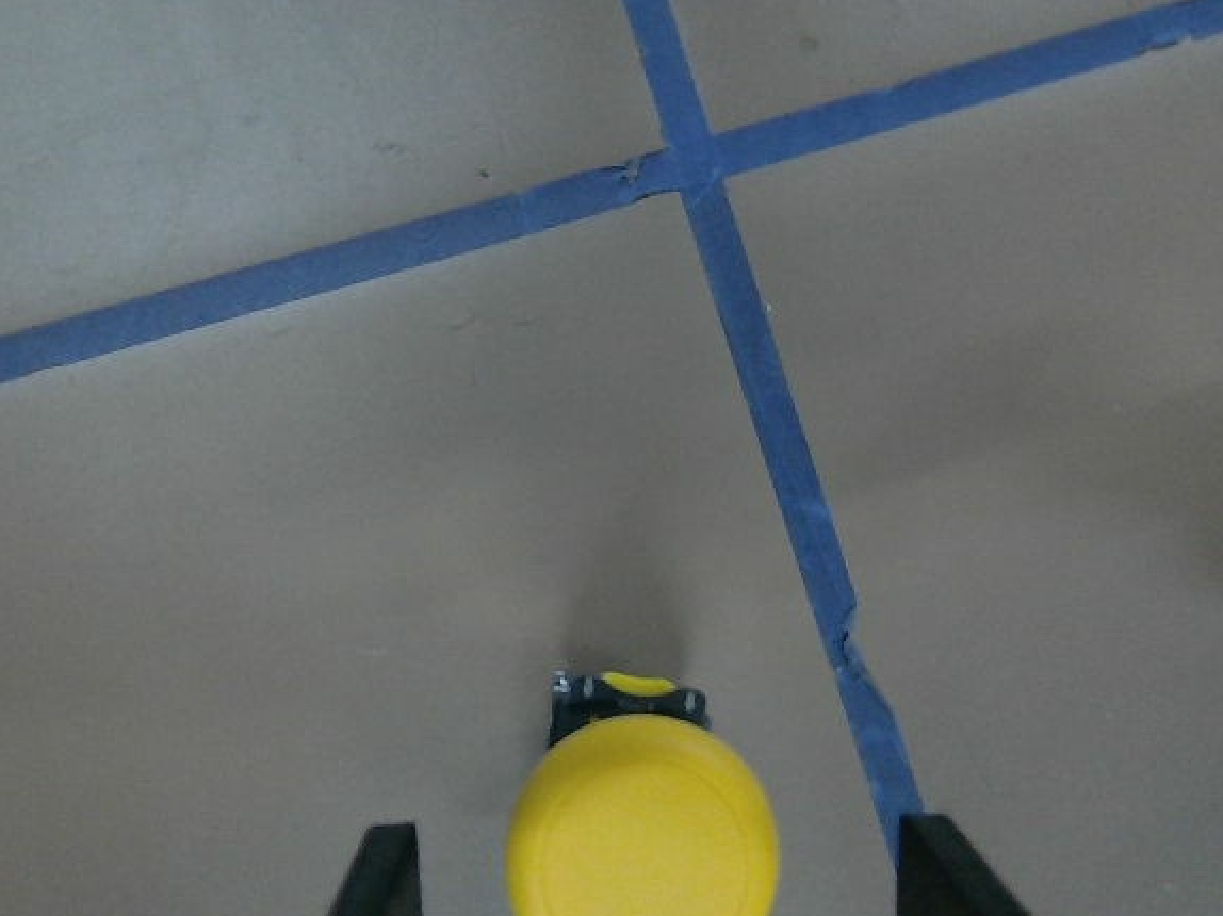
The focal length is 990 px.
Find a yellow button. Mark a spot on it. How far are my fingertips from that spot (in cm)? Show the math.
Where the fingertips would meet: at (654, 861), depth ≈ 16.0 cm
Yellow button: at (642, 846), depth ≈ 16.2 cm
Forward = object depth - fingertip depth = 16.2 - 16.0 = 0.2 cm
Right of the fingertips ≈ -0.2 cm
Down from the fingertips ≈ -0.2 cm
Distance = √(forward² + right² + down²) = √(0.2² + (-0.2)² + (-0.2)²) = 0.3 cm
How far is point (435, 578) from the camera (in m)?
0.217
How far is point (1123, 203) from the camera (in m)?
0.225
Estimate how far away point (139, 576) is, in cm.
21.6
